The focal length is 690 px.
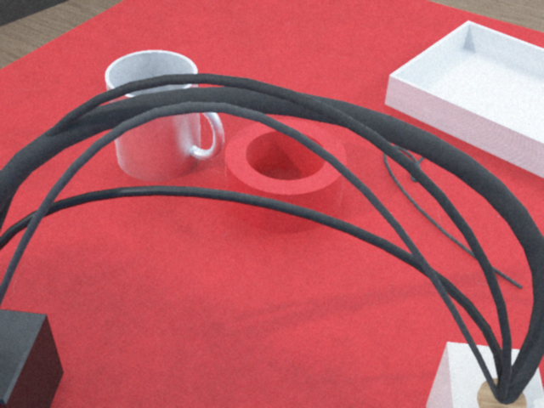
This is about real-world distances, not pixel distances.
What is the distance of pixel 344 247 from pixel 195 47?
390 millimetres

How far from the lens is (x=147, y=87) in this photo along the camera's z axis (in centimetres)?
32.4

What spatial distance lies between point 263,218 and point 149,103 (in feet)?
0.953

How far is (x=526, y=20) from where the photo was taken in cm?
300.0

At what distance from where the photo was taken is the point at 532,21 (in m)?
2.996

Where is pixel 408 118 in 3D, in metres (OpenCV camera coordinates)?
(0.154, -0.097, 0.780)

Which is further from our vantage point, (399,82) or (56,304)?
(399,82)

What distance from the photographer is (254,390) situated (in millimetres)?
511

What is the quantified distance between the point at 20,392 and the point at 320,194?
0.299 m

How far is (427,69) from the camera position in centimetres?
83.7

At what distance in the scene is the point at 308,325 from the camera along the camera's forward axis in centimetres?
55.7

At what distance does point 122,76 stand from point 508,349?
1.513ft

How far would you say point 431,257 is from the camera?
0.619 m

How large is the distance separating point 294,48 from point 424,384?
50.7 centimetres

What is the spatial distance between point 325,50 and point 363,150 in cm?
21.2

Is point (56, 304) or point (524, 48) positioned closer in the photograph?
point (56, 304)

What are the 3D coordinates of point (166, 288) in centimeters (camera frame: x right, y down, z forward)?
(-8.9, 7.1, 58.2)

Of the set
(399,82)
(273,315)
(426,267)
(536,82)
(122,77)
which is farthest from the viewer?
(536,82)

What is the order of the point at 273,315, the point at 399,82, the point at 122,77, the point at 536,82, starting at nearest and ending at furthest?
1. the point at 273,315
2. the point at 122,77
3. the point at 399,82
4. the point at 536,82

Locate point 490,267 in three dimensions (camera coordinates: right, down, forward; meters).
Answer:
(0.105, 0.031, 0.332)

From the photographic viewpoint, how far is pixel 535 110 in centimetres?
79.4

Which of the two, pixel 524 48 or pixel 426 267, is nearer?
pixel 426 267

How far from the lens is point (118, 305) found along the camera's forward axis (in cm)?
56.7
